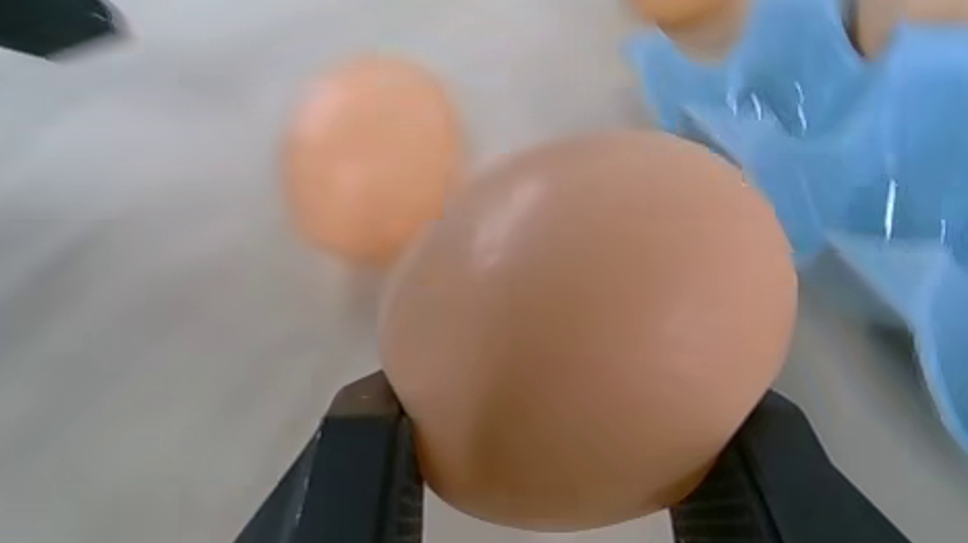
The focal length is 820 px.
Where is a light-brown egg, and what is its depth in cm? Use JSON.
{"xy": [374, 144], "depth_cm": 18.0}
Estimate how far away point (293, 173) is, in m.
0.18
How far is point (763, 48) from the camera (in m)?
0.19
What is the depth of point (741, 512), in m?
0.07
